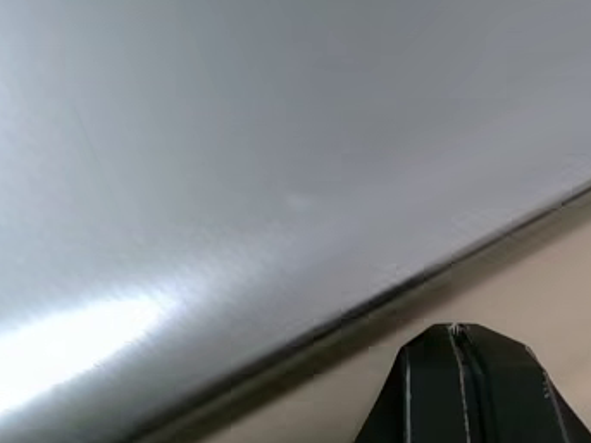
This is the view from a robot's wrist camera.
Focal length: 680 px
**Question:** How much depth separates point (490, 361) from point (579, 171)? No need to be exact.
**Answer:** It's 21 millimetres farther away.

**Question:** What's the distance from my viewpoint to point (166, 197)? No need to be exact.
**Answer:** I'd say 79 millimetres.

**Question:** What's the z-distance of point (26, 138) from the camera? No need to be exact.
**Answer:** It's roughly 81 millimetres from the lens.

